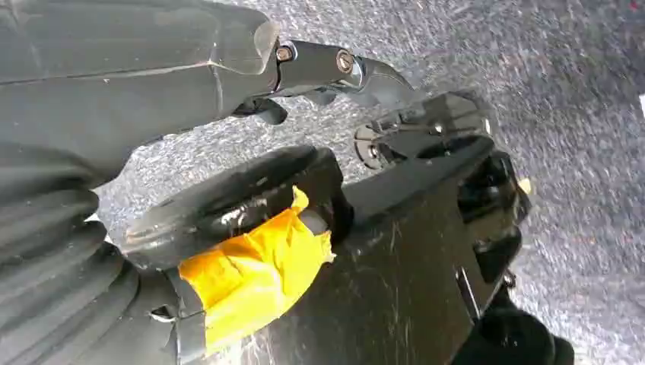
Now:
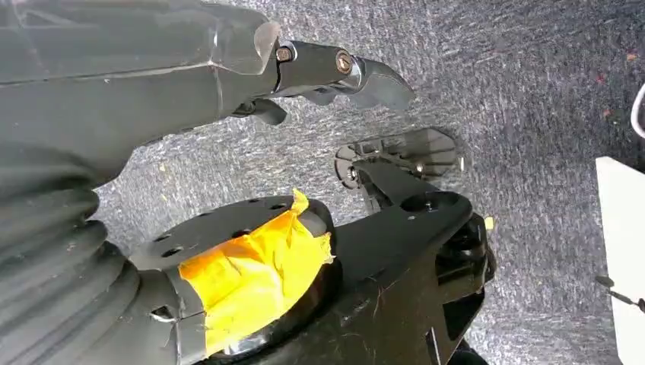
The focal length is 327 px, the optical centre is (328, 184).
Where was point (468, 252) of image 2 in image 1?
[494, 189]
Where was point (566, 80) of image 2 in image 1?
[593, 15]
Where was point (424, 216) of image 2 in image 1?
[442, 158]
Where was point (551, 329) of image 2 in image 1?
[612, 293]
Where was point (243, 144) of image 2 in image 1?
[263, 141]
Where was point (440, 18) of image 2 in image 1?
out of view
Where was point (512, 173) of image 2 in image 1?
[544, 128]
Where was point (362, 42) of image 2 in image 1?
[366, 16]
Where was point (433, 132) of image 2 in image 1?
[452, 97]
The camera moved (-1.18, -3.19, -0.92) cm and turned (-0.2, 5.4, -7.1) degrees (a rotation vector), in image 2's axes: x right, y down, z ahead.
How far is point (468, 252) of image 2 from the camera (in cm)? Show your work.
Match in image 1: (494, 189)
Lens distortion: small
Without the rotation = (494, 189) rotated by (0.2, -5.4, 7.1) degrees = (455, 205)
Parallax in y = 205 − 252 = -47 px
Pixels from centre = 205 − 184 = 21 px
Depth = (focal length × move down − pixels from centre × move ahead) ÷ parallax = (327 × (-3.19) − 21 × (-0.92)) ÷ (-47) = (-1043.13 − (-19.32)) ÷ (-47) = -1023.81 ÷ (-47) = 21.8 cm
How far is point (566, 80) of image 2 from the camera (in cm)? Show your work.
Match in image 1: (593, 15)
Lens distortion: small
Without the rotation = (593, 15) rotated by (0.2, -5.4, 7.1) degrees = (563, 55)
Parallax in y = 55 − 80 = -25 px
Pixels from centre = 55 − 184 = -129 px
Depth = (focal length × move down − pixels from centre × move ahead) ÷ parallax = (327 × (-3.19) − (-129) × (-0.92)) ÷ (-25) = (-1043.13 − 118.68) ÷ (-25) = -1161.81 ÷ (-25) = 46.5 cm
